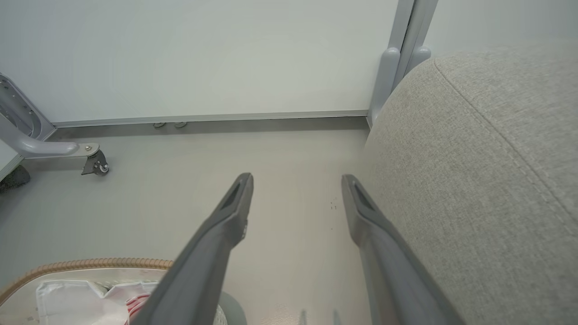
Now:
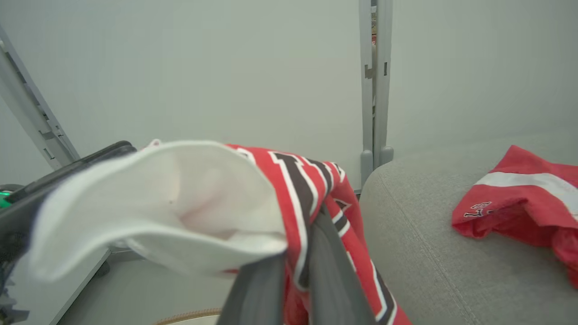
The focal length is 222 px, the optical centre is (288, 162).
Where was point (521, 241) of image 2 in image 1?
out of view
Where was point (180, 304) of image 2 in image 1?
[110, 229]
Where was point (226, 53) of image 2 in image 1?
out of view
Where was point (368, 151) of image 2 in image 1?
[394, 51]
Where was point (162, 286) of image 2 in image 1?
[91, 205]
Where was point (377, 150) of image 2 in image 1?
[408, 50]
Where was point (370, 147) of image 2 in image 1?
[399, 44]
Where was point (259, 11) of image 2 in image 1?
out of view
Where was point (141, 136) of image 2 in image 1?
out of view
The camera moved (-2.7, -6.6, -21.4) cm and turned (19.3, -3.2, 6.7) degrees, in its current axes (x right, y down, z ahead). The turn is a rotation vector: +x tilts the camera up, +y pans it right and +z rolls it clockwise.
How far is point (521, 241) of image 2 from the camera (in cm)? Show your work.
In image 1: out of view, so can't triangulate
Depth ≈ 23.5 cm
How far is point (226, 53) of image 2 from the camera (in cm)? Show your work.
In image 1: out of view, so can't triangulate
Depth ≈ 59.7 cm
